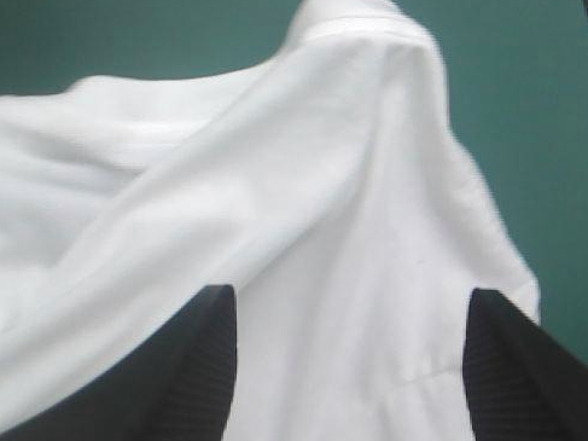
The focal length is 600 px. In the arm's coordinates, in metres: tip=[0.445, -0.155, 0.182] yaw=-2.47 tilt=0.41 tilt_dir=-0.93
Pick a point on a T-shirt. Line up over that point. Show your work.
T-shirt: at (322, 152)
Where the gripper would land: (341, 268)
Gap right in the image ≈ -0.008 m
Gap up in the image ≈ 0.045 m
Image right, in the arm's axes = (cos(yaw), sin(yaw)) = (cos(-2.47), sin(-2.47)) = (-0.783, -0.622)
Image up, in the arm's axes = (-sin(yaw), cos(yaw)) = (0.622, -0.783)
Move = gap right × image right + gap up × image up = -0.008 × (-0.783, -0.622) + 0.045 × (0.622, -0.783) = (0.034, -0.030) m
New position = tip + move = (0.445, -0.155) + (0.034, -0.030) = (0.479, -0.185) m
Length of the move = √(0.034² + (-0.030)²) = 0.045 m
Already lined up (within 0.02 m)? 0.045 ≥ 0.02, so no
